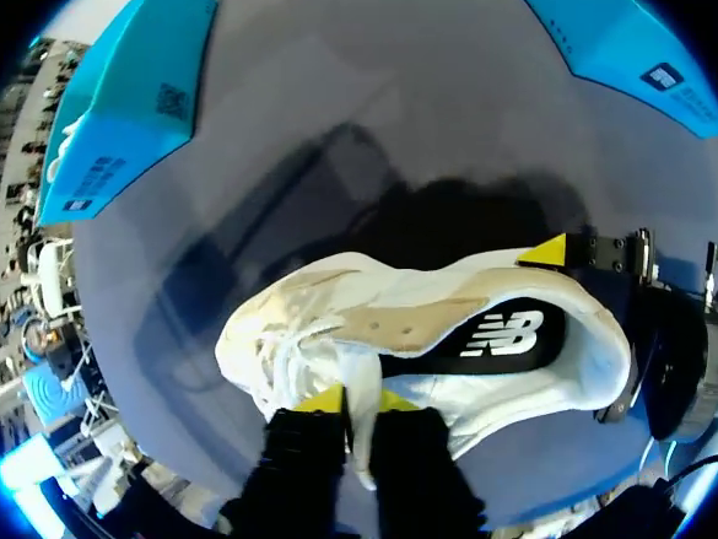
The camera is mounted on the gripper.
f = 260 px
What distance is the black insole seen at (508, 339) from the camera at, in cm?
15.0 cm

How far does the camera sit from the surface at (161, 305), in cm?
26.7 cm

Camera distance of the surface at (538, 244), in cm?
17.1 cm

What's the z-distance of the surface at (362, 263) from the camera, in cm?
18.6 cm

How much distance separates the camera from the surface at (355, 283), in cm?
15.3 cm

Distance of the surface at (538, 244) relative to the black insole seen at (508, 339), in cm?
8.2 cm

